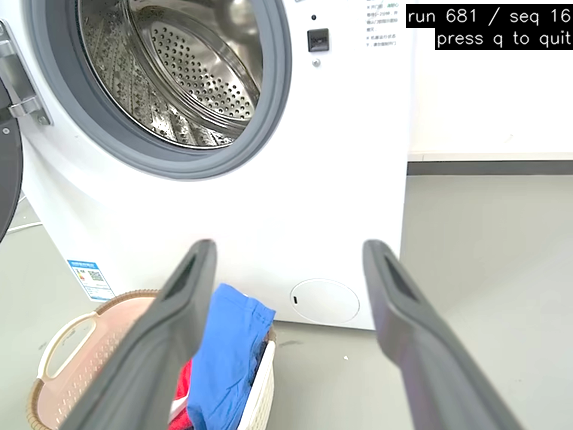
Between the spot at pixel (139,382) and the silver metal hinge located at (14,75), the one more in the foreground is the spot at pixel (139,382).
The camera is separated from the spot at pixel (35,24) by 46 centimeters.
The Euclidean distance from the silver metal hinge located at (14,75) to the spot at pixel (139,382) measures 58 centimeters.
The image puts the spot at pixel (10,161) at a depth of 50 centimeters.
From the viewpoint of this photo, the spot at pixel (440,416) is 7 centimeters away.
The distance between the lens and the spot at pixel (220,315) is 49 centimeters.
